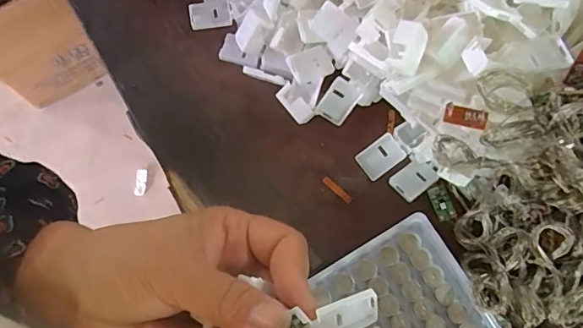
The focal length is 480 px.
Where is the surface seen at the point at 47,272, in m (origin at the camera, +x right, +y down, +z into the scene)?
(-0.116, 0.052, 0.228)

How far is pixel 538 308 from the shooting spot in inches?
10.12

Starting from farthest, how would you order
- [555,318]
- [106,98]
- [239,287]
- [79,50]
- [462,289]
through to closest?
1. [106,98]
2. [79,50]
3. [462,289]
4. [555,318]
5. [239,287]

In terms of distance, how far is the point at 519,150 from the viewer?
26.0 cm

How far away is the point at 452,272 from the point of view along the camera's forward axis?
11.19 inches

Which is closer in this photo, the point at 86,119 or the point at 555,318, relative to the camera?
the point at 555,318

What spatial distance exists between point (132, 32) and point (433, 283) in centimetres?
25.3

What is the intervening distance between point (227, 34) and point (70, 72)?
82.5 centimetres

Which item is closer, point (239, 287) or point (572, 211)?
point (239, 287)

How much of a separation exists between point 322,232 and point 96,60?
0.889 m

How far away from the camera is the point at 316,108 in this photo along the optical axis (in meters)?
0.305

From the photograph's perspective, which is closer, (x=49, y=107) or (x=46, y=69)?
(x=46, y=69)

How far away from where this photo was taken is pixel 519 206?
276 millimetres

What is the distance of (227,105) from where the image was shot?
319 millimetres

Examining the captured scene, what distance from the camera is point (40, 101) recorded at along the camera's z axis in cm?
107.9

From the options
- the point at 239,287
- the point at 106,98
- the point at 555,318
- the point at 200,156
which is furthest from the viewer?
the point at 106,98

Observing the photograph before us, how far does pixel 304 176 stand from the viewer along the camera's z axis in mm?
306

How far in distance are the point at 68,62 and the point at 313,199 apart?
0.862 m

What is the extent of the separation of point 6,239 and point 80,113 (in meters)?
0.967

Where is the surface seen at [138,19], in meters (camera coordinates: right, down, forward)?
(-0.104, -0.099, 0.329)

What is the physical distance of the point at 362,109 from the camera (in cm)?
31.9

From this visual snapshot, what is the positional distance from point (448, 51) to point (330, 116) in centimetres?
8.5

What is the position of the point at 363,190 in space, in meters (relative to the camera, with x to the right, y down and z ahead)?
(0.046, 0.017, 0.305)
